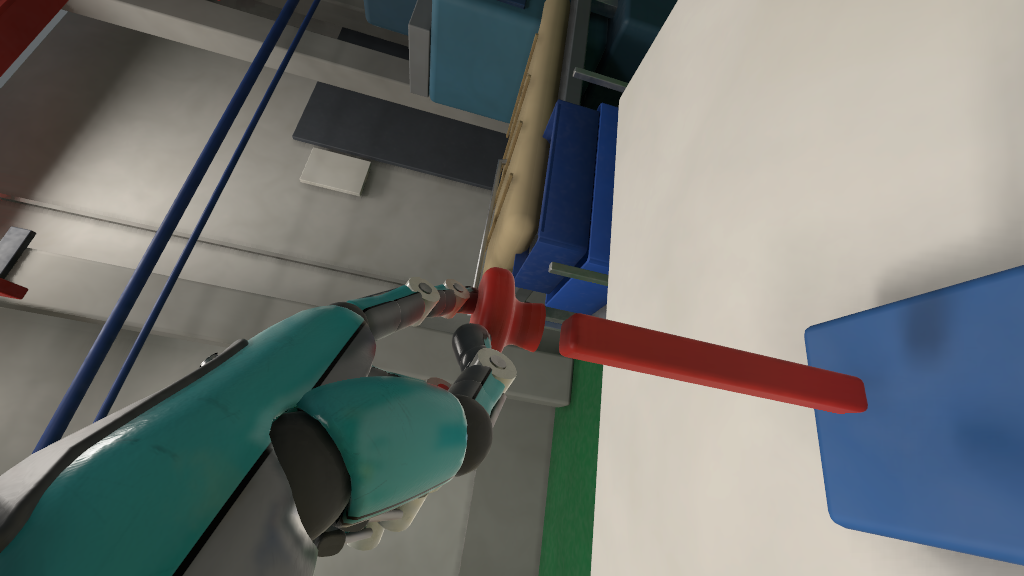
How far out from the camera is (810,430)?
260mm

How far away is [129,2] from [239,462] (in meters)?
4.57

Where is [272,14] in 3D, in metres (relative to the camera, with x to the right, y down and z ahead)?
(-2.392, -2.731, 3.975)

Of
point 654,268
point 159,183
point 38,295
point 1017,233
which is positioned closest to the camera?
point 1017,233

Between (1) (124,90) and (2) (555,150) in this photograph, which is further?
(1) (124,90)

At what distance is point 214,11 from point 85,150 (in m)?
1.49

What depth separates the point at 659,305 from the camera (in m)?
0.48

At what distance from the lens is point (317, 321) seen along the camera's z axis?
0.07 meters

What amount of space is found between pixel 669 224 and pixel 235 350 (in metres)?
0.51

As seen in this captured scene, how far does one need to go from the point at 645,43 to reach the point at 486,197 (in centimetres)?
195.5

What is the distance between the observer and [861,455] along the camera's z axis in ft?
0.59

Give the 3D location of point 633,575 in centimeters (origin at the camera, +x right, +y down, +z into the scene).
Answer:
(12.6, 29.9, 41.4)

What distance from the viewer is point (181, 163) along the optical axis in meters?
3.25

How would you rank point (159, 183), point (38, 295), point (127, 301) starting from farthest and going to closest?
point (159, 183), point (38, 295), point (127, 301)

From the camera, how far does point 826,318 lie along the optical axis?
0.27 meters

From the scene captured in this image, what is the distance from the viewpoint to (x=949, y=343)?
6.24 inches

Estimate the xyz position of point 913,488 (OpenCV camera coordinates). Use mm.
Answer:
(161, 80, 160)

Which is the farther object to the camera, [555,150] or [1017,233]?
[555,150]

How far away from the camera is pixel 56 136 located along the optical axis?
311.6 cm

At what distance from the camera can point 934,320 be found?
16.5 centimetres

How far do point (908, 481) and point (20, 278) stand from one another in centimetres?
383.8

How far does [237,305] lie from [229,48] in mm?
2143
